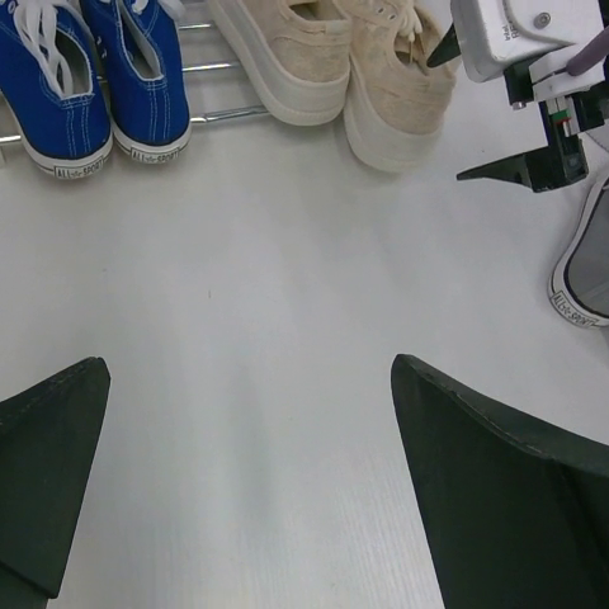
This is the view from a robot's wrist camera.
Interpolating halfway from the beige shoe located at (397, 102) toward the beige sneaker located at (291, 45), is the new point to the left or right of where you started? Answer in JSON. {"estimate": "left"}
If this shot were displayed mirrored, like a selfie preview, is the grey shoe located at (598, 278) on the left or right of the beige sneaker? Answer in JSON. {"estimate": "left"}
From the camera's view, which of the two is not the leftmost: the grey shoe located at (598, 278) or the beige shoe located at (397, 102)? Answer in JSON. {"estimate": "the grey shoe"}
